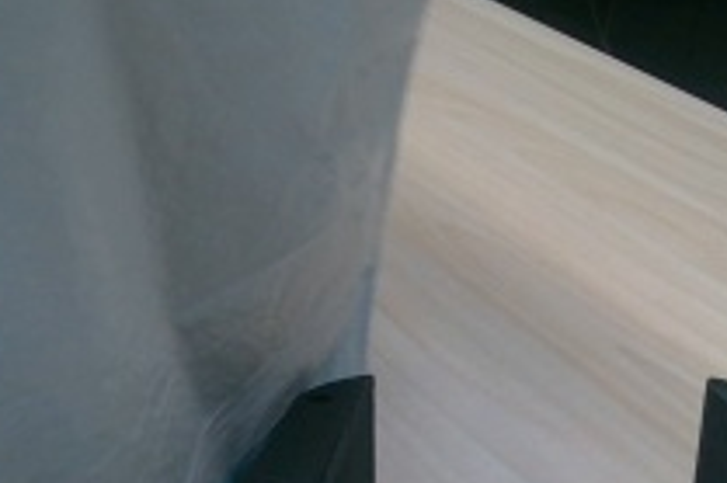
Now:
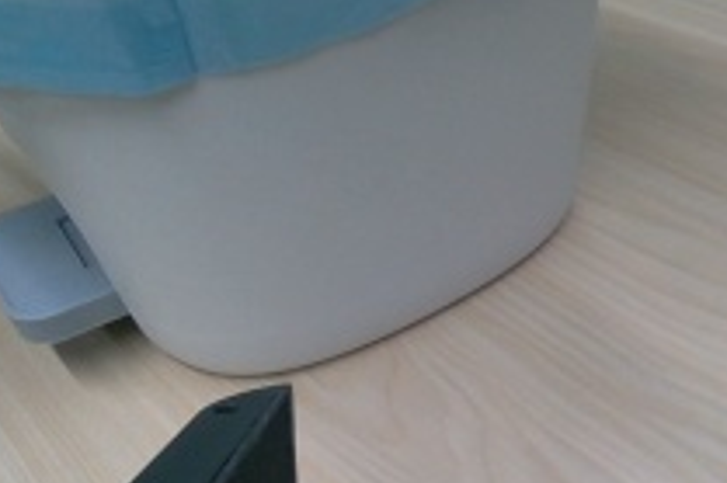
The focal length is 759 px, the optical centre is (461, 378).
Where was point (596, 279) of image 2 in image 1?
[428, 481]
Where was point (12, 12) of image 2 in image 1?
out of view
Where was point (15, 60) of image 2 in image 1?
out of view
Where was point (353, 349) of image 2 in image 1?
out of view
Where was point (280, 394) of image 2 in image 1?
on the gripper
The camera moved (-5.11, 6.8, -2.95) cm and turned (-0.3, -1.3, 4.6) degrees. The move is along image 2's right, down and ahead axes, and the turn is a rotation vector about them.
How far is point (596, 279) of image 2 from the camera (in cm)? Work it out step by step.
Match in image 1: (428, 481)
Lens distortion: small
Corrected for the turn = (428, 481) rotated by (0.3, 1.3, -4.6) degrees = (453, 479)
Shift in y = 479 - 279 = 200 px
Pixels from centre = 479 - 378 = 101 px
Depth = (focal length * move down - pixels from centre * move ahead) / shift = (759 * 6.8 - 101 * (-2.95)) / 200 = (5161.2 - (-297.95)) / 200 = 5459.15 / 200 = 27.3 cm
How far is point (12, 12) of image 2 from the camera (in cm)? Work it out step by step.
Match in image 1: out of view, so can't triangulate
Estimated depth ≈ 14.4 cm
